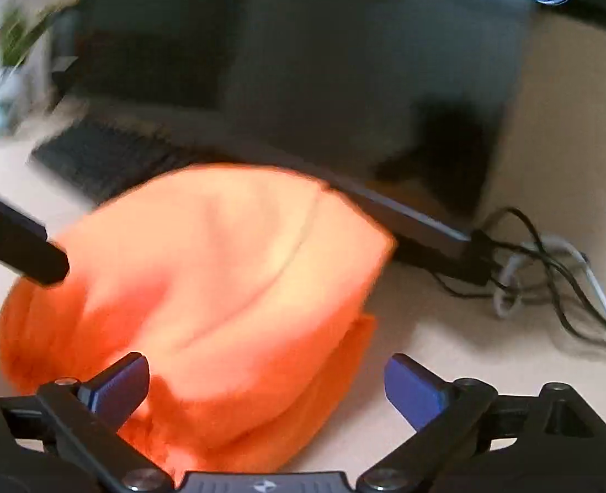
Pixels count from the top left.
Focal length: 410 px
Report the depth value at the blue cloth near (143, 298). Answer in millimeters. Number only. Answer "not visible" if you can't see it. not visible
